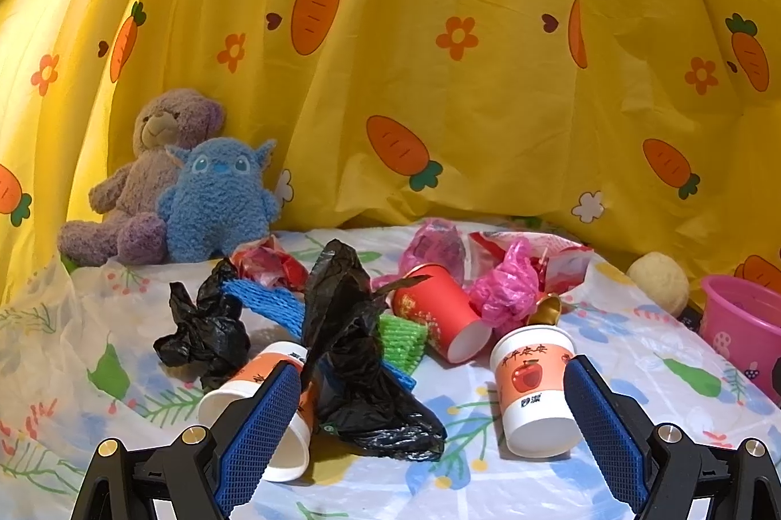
**Question:** For my depth test, please say which of the yellow carrot-print curtain at (494, 77) and the orange-and-white paper cup at (289, 451) is the farther object.
**Answer:** yellow carrot-print curtain

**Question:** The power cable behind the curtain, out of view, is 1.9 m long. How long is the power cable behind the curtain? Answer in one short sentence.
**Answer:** The power cable behind the curtain is 1.9 m long.

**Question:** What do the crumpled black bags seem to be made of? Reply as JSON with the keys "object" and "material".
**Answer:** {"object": "crumpled black bags", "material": "plastic"}

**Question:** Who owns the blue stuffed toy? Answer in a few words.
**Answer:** Can't tell from the photo.

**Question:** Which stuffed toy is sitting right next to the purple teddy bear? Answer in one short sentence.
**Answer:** A fuzzy blue stuffed toy with pointed ears is sitting next to the purple teddy bear.

